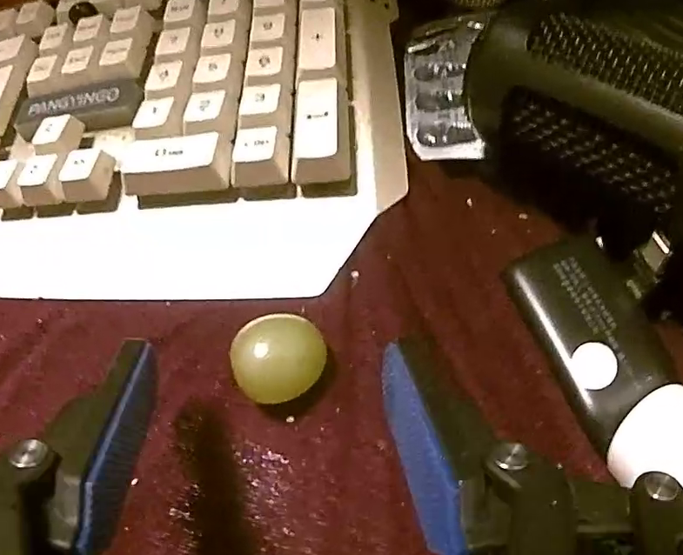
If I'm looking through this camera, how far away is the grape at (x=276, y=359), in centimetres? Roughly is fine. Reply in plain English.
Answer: The grape at (x=276, y=359) sits 12 cm from the camera.
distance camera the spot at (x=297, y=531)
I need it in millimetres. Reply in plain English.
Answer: In camera coordinates, the spot at (x=297, y=531) has a depth of 115 mm.
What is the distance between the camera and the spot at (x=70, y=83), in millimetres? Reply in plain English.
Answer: The depth of the spot at (x=70, y=83) is 185 mm.
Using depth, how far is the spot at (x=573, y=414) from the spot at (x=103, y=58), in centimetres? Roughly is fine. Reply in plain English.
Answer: Straight-line distance, the spot at (x=573, y=414) to the spot at (x=103, y=58): 20 cm.
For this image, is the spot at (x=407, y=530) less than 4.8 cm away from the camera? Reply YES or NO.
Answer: NO
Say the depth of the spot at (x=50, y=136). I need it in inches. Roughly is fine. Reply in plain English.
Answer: From where the picture was taken, the spot at (x=50, y=136) is about 7 in away.
